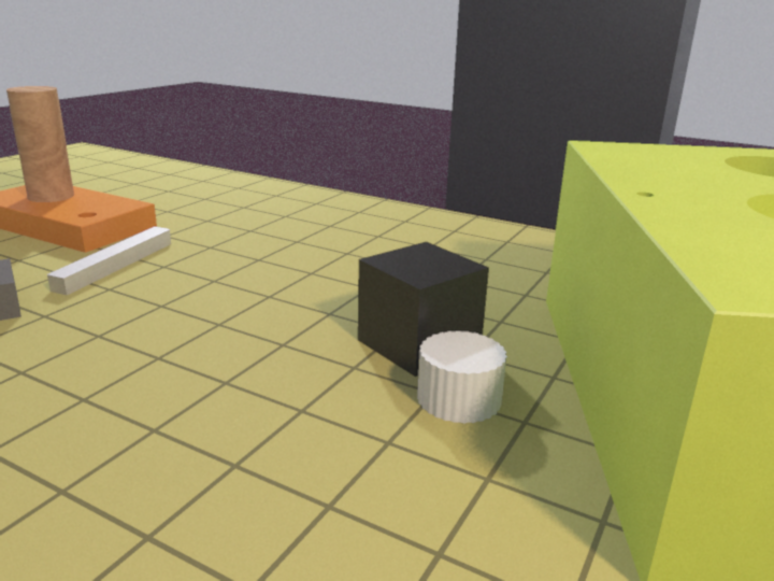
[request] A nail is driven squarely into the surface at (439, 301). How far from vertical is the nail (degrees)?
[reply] 90°
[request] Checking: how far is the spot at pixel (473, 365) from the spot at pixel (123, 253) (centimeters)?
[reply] 19 centimetres
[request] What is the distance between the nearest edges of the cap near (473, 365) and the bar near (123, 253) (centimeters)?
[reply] 17 centimetres
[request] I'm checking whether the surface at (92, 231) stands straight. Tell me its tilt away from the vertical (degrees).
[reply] 0°
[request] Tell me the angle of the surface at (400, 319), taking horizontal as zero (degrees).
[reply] 90°
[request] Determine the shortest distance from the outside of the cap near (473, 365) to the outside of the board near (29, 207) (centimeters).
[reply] 20 centimetres
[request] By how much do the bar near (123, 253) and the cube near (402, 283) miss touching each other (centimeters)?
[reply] 13 centimetres
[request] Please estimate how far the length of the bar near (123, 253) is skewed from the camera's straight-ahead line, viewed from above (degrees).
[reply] 20°
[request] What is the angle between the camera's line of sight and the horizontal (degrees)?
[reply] 24°
